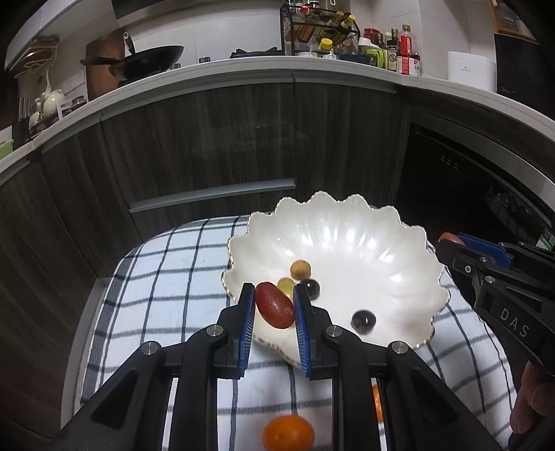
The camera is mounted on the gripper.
deeper of the point at (138, 248) and the point at (454, 243): The point at (138, 248).
camera-nearest of the point at (128, 279) and the point at (261, 354): The point at (261, 354).
depth of the point at (327, 197): 0.359 meters.
